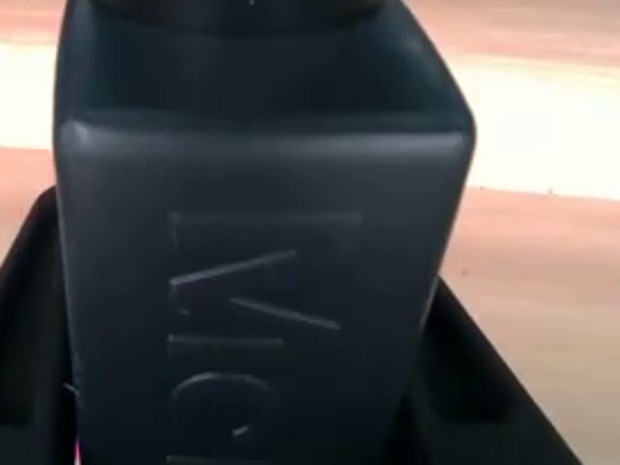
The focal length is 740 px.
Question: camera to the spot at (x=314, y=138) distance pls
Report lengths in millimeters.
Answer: about 62 mm

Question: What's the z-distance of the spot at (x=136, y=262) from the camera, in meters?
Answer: about 0.065 m

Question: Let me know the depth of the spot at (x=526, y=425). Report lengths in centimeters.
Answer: about 8.5 cm

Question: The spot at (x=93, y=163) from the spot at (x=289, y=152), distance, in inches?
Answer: about 0.6 in

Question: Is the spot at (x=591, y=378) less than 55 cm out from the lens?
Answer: yes

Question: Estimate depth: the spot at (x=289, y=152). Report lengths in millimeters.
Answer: about 62 mm

